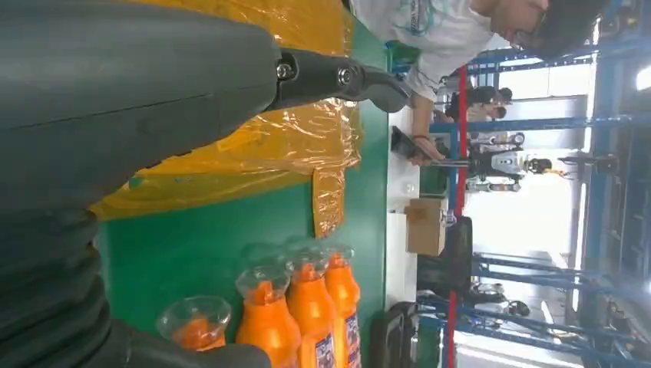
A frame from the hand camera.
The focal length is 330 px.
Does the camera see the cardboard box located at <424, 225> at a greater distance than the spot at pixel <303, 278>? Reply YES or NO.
YES
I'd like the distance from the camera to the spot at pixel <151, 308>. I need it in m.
0.283
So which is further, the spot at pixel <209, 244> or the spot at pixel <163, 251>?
spot at pixel <209, 244>
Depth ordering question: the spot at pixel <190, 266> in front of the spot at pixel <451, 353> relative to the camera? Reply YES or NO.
YES
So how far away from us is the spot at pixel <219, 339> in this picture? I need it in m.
0.300
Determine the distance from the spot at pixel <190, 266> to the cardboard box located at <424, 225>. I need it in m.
1.015
